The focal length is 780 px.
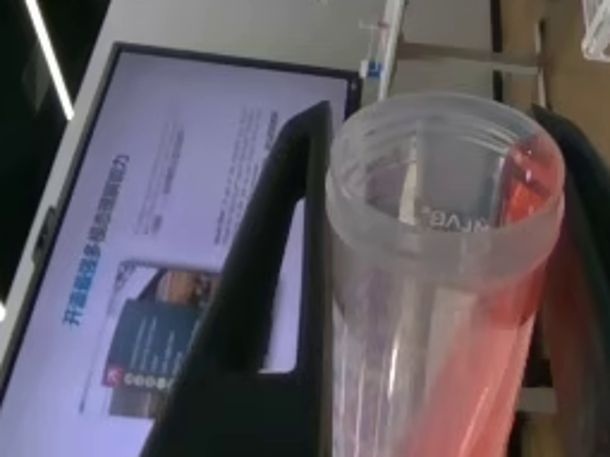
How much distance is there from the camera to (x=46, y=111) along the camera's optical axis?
5.960 m

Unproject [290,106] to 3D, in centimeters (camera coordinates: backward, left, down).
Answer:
(-343.9, 5.7, -54.8)

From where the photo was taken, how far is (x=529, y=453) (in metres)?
2.991

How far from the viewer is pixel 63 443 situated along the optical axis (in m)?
2.781

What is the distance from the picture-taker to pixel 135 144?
11.061 feet

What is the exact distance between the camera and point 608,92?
96.35 inches

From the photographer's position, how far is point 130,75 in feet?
11.650

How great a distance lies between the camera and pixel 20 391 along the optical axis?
2.886 m

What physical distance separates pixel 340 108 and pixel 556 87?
945mm

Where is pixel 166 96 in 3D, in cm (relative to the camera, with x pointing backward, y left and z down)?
(-348.4, 61.3, -59.4)

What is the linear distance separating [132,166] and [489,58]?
157.6cm

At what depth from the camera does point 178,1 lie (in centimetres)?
400.9

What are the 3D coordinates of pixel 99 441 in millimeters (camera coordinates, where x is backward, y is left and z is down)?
(-2778, 697, 725)

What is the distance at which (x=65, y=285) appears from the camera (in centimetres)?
307.2
